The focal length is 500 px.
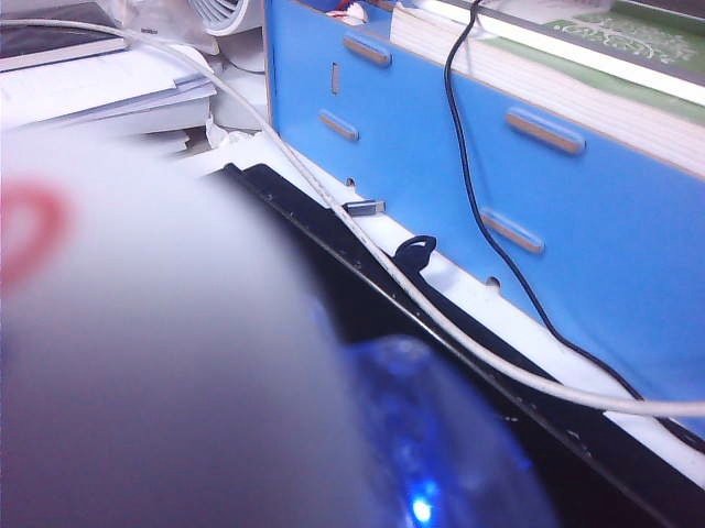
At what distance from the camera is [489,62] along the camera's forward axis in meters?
0.27

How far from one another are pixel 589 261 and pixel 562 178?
4.4 cm

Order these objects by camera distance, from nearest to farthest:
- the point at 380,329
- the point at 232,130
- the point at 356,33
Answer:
the point at 380,329 < the point at 356,33 < the point at 232,130

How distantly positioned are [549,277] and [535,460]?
10.7 centimetres

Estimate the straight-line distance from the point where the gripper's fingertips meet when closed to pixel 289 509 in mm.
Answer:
106

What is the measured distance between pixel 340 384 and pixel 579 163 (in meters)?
0.15

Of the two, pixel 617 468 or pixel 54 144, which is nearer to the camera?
pixel 617 468

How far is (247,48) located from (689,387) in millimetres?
494

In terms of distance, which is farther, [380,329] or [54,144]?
[54,144]

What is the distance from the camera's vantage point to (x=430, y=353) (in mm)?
240

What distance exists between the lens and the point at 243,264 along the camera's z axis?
28.3cm

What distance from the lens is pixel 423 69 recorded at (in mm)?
289

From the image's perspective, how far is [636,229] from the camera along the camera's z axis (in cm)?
22.9

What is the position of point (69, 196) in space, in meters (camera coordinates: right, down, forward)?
(-0.189, -0.043, 0.330)

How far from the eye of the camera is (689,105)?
0.752 feet

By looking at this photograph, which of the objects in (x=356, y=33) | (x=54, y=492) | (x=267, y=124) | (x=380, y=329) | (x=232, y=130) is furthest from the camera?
(x=232, y=130)

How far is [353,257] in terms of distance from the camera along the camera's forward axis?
287mm

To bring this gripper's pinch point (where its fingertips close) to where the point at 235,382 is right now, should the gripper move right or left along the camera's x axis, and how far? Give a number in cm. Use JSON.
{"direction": "left", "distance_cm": 4.7}

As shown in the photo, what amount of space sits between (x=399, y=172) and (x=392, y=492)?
8.21 inches

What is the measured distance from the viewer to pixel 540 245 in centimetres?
27.1

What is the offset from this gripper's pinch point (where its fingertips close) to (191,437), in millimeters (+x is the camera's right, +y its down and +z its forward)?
(-60, 34, 110)

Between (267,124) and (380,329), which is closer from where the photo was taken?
(380,329)

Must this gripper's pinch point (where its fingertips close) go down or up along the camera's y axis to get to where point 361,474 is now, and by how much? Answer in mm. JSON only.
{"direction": "down", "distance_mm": 46}

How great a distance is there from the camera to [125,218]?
0.31 meters

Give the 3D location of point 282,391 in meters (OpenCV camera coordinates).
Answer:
(-0.034, 0.057, 0.222)

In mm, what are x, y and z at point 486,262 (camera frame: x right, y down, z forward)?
(78, 0, 305)

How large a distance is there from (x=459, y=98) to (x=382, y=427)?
0.589 ft
